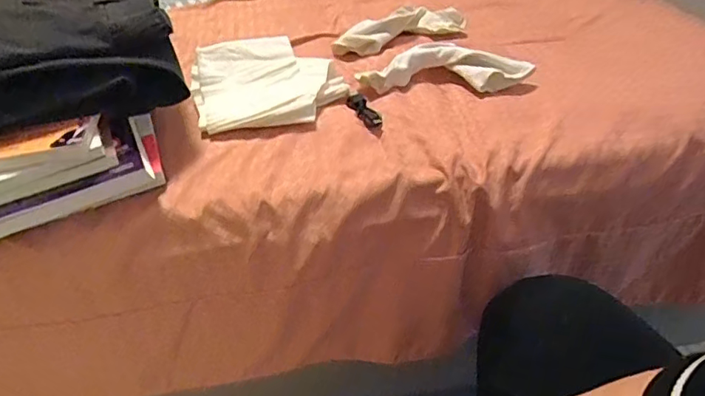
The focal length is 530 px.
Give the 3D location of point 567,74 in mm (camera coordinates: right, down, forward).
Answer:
(254, -146, 626)

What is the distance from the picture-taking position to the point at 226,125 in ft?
1.724

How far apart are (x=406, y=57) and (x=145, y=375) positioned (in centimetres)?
44.3

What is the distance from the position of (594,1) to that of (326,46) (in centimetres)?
39.9

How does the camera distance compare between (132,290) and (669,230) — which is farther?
(669,230)

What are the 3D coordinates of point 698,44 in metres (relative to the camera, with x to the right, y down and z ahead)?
(0.431, -0.191, 0.660)

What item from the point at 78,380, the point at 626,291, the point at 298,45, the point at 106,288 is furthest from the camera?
the point at 298,45

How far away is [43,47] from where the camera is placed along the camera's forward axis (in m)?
0.426

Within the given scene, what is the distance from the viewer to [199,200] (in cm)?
48.6

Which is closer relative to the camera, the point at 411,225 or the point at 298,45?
the point at 411,225

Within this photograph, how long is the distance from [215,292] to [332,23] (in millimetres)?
472

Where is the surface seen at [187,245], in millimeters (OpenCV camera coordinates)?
(-153, 44, 491)

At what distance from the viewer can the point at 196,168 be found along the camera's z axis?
0.501m

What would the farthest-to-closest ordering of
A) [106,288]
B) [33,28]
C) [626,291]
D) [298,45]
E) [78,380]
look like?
[298,45] > [626,291] > [78,380] > [106,288] > [33,28]

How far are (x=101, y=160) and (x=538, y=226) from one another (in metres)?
0.419

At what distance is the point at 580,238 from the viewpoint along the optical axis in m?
0.573

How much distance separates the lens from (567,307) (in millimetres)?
497

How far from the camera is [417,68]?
602 millimetres

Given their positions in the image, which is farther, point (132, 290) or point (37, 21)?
point (132, 290)

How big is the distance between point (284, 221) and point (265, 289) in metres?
0.077

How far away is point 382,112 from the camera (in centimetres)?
55.7

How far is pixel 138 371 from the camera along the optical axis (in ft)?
1.809

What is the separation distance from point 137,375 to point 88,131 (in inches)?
10.52
